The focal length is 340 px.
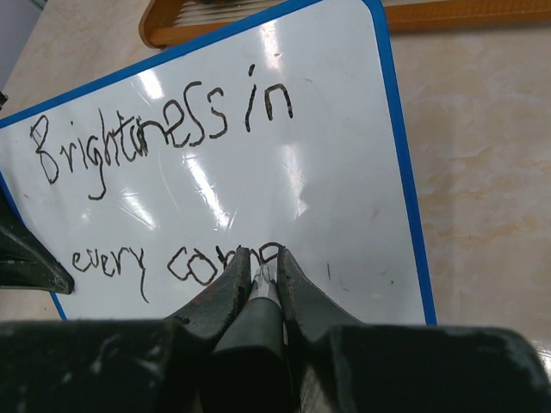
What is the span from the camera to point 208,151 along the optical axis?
20.2cm

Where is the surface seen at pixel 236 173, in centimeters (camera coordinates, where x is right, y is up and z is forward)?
(-2.3, 2.1, 20.0)

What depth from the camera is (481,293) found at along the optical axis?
218 millimetres

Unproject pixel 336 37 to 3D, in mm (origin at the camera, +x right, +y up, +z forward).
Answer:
(29, 82, 160)

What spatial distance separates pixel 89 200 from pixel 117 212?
0.080 feet

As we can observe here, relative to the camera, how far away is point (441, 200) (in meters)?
0.25

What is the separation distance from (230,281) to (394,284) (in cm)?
11.3

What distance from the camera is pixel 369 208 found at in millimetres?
178

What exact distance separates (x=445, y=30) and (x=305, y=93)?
0.20 m

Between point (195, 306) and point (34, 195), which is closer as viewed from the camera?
point (195, 306)

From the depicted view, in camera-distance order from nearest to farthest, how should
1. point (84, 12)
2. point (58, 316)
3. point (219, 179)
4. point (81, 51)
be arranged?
point (219, 179), point (58, 316), point (81, 51), point (84, 12)

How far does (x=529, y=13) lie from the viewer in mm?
246

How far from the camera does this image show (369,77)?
160mm

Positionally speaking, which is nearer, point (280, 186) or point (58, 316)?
point (280, 186)

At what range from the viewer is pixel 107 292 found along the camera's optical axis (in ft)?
0.88

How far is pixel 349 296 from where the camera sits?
19.7 centimetres

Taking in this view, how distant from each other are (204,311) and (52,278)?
254 millimetres

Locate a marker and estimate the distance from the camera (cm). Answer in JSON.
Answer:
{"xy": [263, 297], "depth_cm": 10.4}
